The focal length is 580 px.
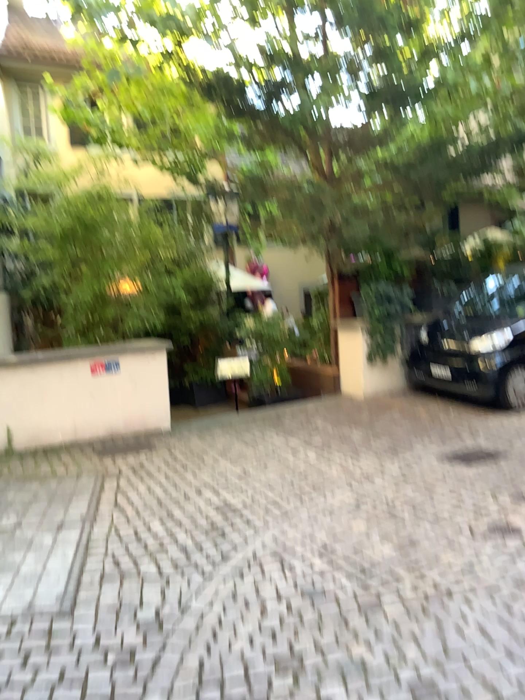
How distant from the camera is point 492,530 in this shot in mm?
3375

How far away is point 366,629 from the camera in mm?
2436

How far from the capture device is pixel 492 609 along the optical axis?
2.60 m

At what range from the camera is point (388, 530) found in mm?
3391

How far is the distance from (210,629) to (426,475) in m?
2.19

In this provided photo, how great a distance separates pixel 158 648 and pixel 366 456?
266cm

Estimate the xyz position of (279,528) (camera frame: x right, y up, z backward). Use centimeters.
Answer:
(11, -111, -349)

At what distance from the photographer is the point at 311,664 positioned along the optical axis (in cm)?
219

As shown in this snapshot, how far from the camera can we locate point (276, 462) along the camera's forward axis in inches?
184

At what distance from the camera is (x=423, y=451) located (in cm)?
472

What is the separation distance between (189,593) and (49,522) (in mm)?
1299

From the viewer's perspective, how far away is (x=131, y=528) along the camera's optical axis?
11.7 ft

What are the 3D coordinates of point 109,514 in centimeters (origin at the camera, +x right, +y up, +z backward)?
(-97, -110, -374)

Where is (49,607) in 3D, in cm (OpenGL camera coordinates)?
(-98, -122, -269)

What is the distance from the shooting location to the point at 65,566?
10.1 ft
